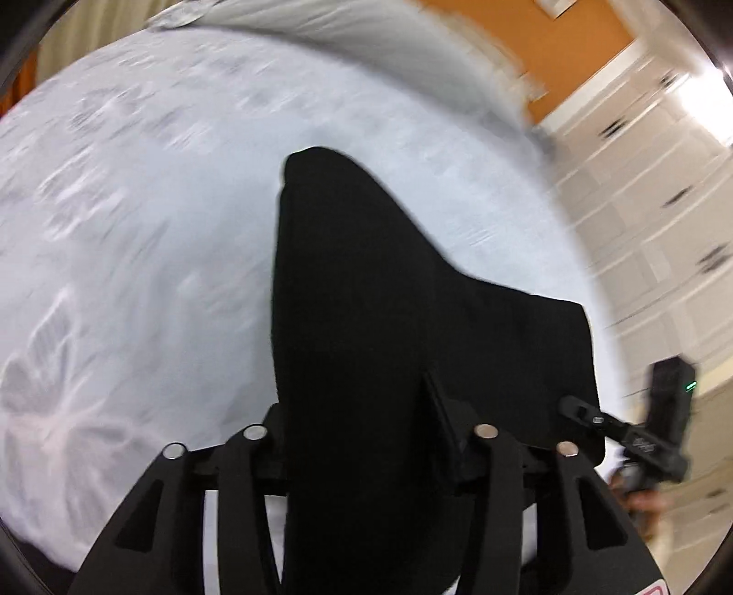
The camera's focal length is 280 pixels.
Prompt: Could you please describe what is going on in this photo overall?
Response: A black gripper is holding up a piece of plain black fabric above a bed with a pale, patterned cover. On the right, another black gripper device, with a hand near it, is at the edge of the same fabric. Pale panelled cupboards or drawers with dark handles and an orange area can be seen in the blurry background.

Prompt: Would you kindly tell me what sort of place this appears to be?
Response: A bedroom

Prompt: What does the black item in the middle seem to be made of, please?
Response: Soft fabric

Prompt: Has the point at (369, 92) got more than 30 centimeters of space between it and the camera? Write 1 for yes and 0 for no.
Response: 1

